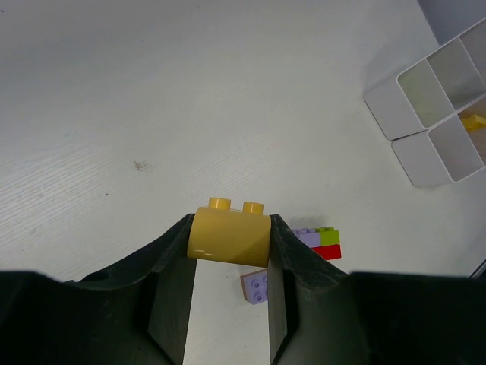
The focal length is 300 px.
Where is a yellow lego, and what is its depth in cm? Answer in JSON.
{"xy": [225, 235], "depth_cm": 11.6}
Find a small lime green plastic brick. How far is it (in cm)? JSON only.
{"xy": [329, 236], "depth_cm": 40.6}
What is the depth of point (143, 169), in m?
0.362
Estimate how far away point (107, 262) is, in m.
0.336
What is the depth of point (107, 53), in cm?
36.3
